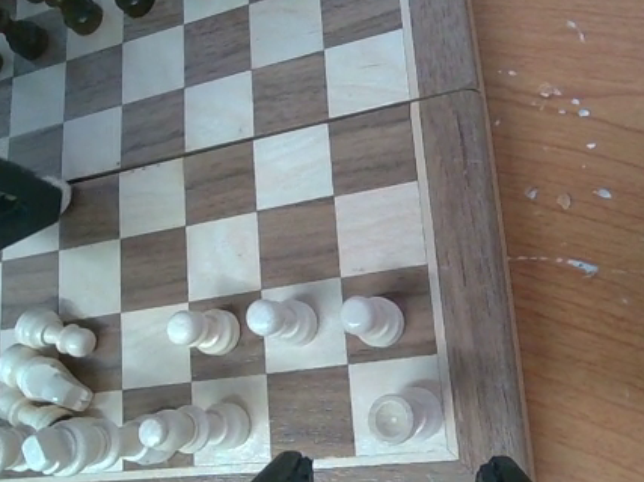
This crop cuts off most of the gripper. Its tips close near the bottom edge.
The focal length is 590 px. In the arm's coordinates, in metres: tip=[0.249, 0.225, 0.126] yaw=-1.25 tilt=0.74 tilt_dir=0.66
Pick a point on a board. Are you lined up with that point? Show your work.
Board: at (252, 139)
Where the gripper would land if it went straight down: (488, 441)
Gap right in the picture ≈ -0.085 m
Gap up in the picture ≈ 0.110 m
Picture right, in the arm's axes = (cos(yaw), sin(yaw)) = (cos(-1.25), sin(-1.25)) = (0.315, -0.949)
Picture up, in the arm's axes = (-sin(yaw), cos(yaw)) = (0.949, 0.315)
Move = gap right * picture right + gap up * picture up = -0.085 * (0.315, -0.949) + 0.110 * (0.949, 0.315) = (0.078, 0.115) m
Goal = tip + move = (0.249, 0.225) + (0.078, 0.115) = (0.327, 0.340) m
Distance to move = sqrt(0.078^2 + 0.115^2) = 0.139 m
Lined up (within 0.02 m)? 0.139 >= 0.02, so no
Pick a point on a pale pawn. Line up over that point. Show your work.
Pale pawn: at (370, 318)
Where the gripper would land if it went straight down: (488, 441)
Gap right in the picture ≈ -0.028 m
Gap up in the picture ≈ 0.036 m
Picture right, in the arm's axes = (cos(yaw), sin(yaw)) = (cos(-1.25), sin(-1.25)) = (0.315, -0.949)
Picture up, in the arm's axes = (-sin(yaw), cos(yaw)) = (0.949, 0.315)
Move = gap right * picture right + gap up * picture up = -0.028 * (0.315, -0.949) + 0.036 * (0.949, 0.315) = (0.025, 0.038) m
Goal = tip + move = (0.249, 0.225) + (0.025, 0.038) = (0.274, 0.263) m
Distance to move = sqrt(0.025^2 + 0.038^2) = 0.045 m
Lined up before the move (within 0.02 m)? 0.045 >= 0.02, so no
